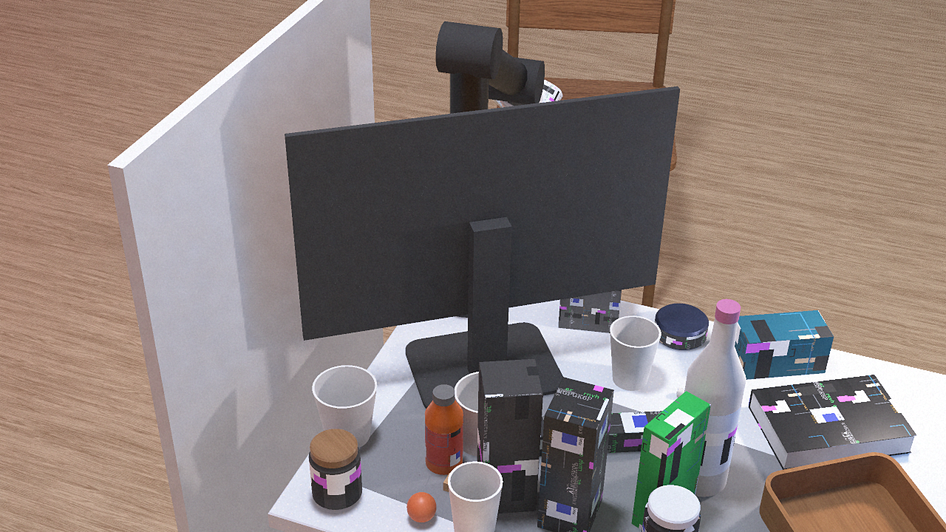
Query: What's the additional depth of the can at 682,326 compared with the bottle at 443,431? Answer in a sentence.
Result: From the viewpoint, the can at 682,326 is farther than the bottle at 443,431 by approximately 0.27 m.
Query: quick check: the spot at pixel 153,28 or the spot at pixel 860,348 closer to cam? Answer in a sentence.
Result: Comparing the spot at pixel 153,28 with the spot at pixel 860,348, the nearer to the camera is the spot at pixel 860,348.
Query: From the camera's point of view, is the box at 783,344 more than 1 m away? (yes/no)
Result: Yes
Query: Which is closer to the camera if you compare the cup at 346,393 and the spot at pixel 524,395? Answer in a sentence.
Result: Out of the cup at 346,393 and the spot at pixel 524,395, closest to the camera is the spot at pixel 524,395.
